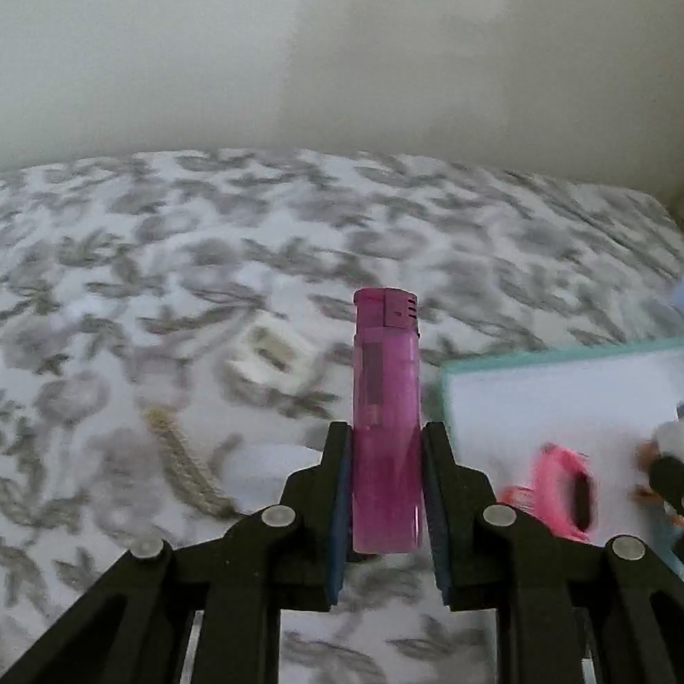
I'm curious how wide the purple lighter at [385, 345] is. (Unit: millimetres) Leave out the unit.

19

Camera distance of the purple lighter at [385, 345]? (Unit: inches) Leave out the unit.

5.0

